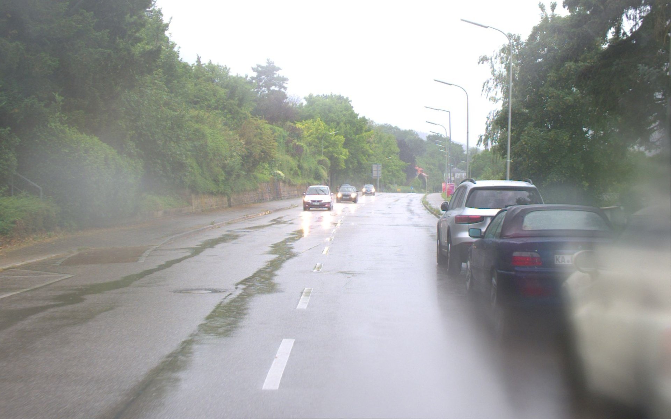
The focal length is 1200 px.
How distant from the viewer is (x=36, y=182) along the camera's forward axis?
3586 centimetres

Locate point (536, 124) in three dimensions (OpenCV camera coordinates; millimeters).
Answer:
(11996, -4770, 70646)

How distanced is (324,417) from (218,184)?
53.1m

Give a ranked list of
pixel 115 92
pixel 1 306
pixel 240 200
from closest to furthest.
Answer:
pixel 1 306 → pixel 115 92 → pixel 240 200

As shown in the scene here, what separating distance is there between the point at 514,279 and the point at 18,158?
77.9 feet

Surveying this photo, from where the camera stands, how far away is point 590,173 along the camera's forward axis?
67.0 m

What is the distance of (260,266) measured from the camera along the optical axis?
75.1 ft

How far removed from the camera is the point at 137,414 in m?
7.96

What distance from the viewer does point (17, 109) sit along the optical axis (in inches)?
1383

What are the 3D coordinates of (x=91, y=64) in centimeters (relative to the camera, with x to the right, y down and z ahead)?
(-734, -424, 3628)

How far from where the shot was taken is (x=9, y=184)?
3459 centimetres

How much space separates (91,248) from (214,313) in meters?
16.4

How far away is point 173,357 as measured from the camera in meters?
10.6

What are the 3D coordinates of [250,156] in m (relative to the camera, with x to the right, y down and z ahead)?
(-4.89, -2.89, 71.02)

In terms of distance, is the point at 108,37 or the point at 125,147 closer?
the point at 108,37

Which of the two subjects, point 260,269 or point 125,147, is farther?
point 125,147

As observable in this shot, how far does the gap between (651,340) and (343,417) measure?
2.22 m

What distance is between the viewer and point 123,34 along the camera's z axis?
4068 cm

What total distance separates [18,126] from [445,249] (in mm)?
20038

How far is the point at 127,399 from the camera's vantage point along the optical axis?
8.54m

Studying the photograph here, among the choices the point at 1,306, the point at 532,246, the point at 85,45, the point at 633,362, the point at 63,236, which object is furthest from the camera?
the point at 85,45

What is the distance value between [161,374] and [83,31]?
27645mm

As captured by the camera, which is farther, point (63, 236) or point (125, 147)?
point (125, 147)
